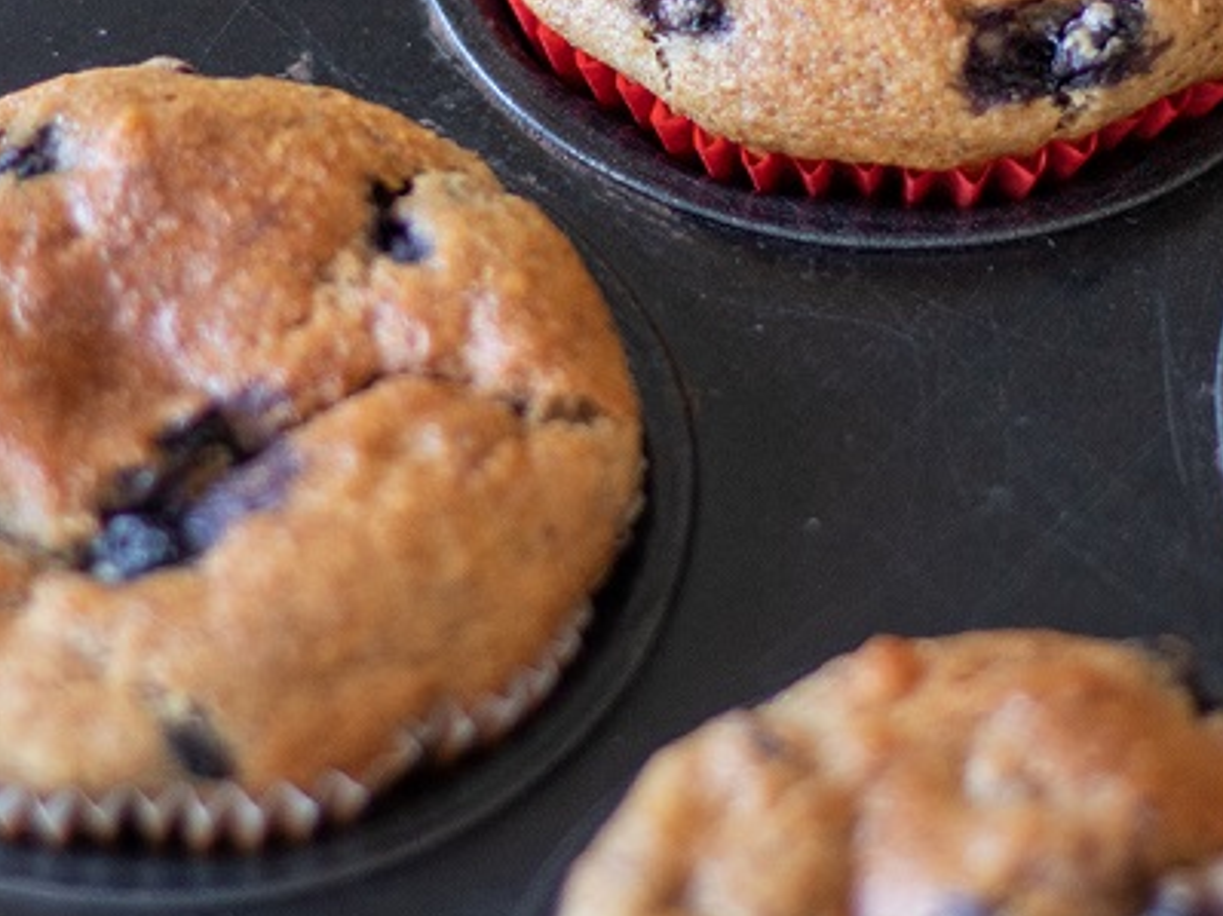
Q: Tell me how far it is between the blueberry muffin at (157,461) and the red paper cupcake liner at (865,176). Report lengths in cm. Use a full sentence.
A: In the real scene, the blueberry muffin at (157,461) and the red paper cupcake liner at (865,176) are separated by 6.3 cm, point to point.
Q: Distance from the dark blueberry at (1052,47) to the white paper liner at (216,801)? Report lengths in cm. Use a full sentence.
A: The straight-line distance between the white paper liner at (216,801) and the dark blueberry at (1052,47) is 8.8 cm.
